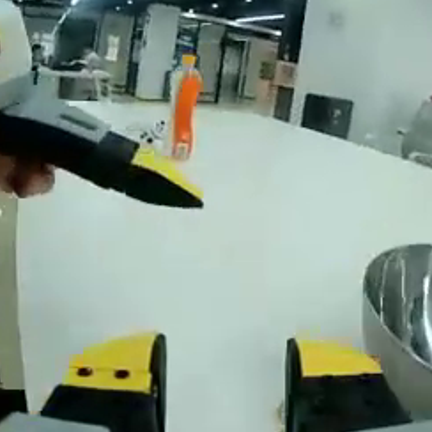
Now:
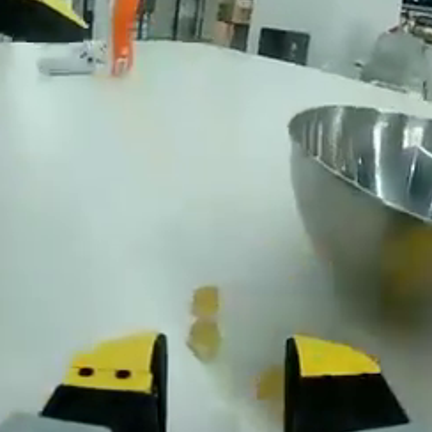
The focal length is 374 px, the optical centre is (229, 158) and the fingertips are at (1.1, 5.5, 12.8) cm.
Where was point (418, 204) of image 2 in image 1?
out of view
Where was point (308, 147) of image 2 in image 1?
[375, 302]
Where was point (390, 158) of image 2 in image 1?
out of view
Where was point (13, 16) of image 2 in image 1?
[129, 184]
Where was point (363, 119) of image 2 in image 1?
[420, 253]
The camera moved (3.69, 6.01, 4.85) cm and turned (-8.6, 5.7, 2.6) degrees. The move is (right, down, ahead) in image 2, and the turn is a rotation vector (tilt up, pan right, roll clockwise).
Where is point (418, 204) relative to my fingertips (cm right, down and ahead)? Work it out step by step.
Match in image 1: out of view, so can't triangulate
Estimated depth ≈ 22.0 cm
Right of the camera ≈ 12.3 cm
Down from the camera ≈ 3.0 cm
From the fingertips = (right, down, depth) − fingertips = (12.3, 3.0, 22.0) − (1.1, 5.5, 12.8) = (11.2, -2.5, 9.2) cm
Would closing now pinch that exact spot? no
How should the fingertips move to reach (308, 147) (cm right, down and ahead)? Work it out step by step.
Match in image 1: (375, 302)
Lens distortion: too large to triangulate
Estimated depth ≈ 19.9 cm
Right of the camera = (x − centre x) × depth ÷ focal length = (308 − 229) × 19.9 ÷ 374 = 4.2 cm
Down from the camera = (y − centre y) × depth ÷ focal length = (147 − 158) × 19.9 ÷ 374 = -0.6 cm
From the fingertips = (right, down, depth) − fingertips = (4.2, -0.6, 19.9) − (1.1, 5.5, 12.8) = (3.1, -6.1, 7.1) cm
Would closing now pinch that exact spot? no
